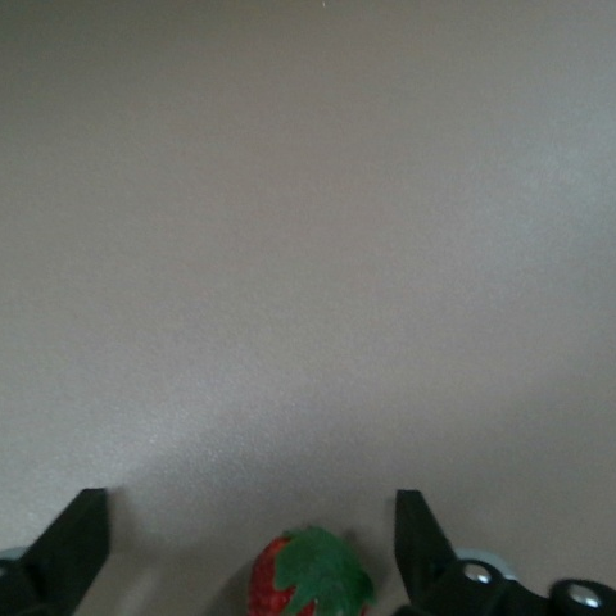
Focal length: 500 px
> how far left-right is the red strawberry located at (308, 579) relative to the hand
1.7 cm right.
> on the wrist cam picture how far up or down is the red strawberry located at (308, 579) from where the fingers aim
0.6 cm down.
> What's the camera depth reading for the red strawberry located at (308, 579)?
13.3 cm.
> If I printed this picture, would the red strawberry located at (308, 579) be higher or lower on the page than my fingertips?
Lower.
